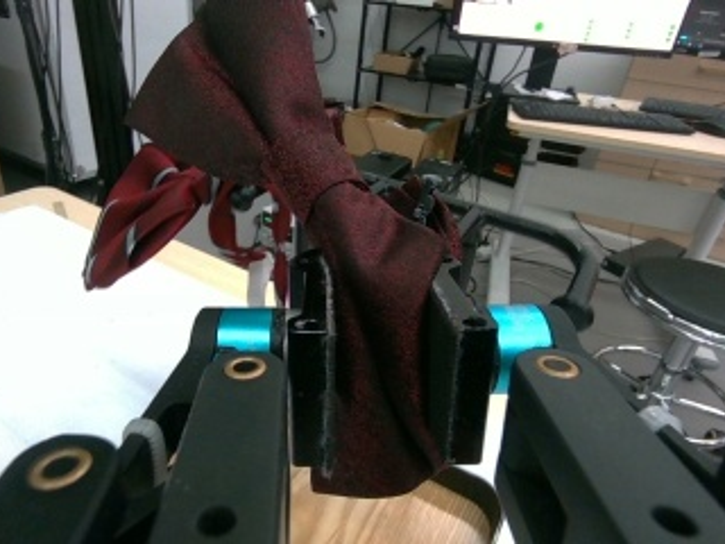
[INFO] the spot at (263,284) minus the spot at (302,320) depth: 17.5 cm.
[INFO] the spot at (612,35) distance from lens: 141.1 cm.
[INFO] range offset the spot at (601,37) behind the spot at (232,325): 133.8 cm.
[INFO] closer: the spot at (236,82) or the spot at (662,39): The spot at (236,82).
[INFO] distance between the spot at (263,284) and the spot at (236,82): 16.2 cm.
[INFO] the spot at (662,39) → the spot at (612,35) length: 12.3 cm.
